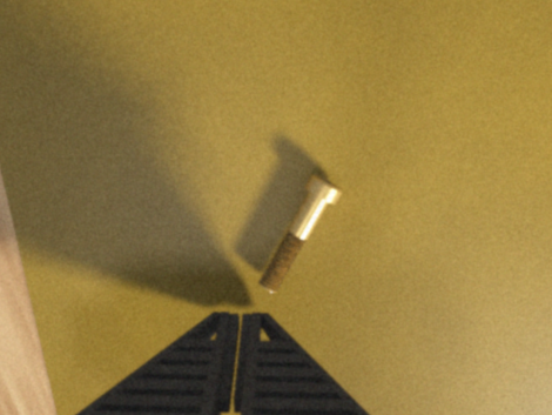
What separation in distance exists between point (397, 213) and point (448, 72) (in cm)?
3.2

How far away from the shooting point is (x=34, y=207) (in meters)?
0.115

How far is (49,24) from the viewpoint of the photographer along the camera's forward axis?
0.107 metres

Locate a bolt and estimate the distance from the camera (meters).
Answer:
[300, 231], 0.109 meters

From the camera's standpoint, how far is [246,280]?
0.390ft

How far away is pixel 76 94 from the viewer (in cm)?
11.0

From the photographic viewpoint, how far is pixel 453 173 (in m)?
0.113

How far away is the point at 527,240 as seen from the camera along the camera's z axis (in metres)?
0.116

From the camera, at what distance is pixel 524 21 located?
106mm

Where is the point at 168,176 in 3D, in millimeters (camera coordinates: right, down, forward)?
(-24, -7, 114)

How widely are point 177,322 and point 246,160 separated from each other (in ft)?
0.139

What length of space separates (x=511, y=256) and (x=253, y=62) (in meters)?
0.073

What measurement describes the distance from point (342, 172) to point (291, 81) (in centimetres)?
2.2

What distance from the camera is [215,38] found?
10.7cm

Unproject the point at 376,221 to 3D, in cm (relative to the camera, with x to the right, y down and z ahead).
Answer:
(2.3, 0.3, 11.5)
